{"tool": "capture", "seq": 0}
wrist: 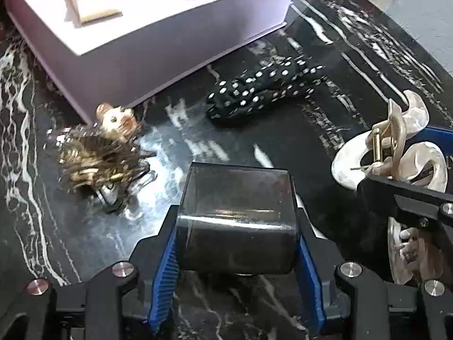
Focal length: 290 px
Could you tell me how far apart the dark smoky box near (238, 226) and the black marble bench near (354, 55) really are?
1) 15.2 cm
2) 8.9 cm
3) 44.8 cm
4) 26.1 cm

4

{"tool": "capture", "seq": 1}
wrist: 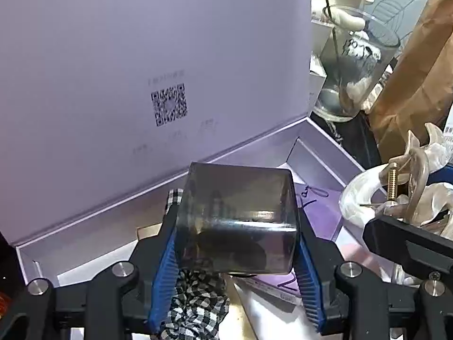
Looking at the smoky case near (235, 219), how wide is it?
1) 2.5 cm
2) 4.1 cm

2

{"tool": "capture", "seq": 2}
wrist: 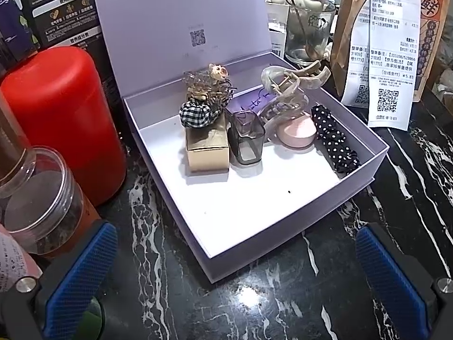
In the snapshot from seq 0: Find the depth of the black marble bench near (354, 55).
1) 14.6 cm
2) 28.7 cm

2

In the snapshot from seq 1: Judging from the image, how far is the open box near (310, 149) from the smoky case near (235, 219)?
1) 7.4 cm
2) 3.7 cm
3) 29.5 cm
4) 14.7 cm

4

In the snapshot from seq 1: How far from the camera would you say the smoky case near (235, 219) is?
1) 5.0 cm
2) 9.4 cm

2

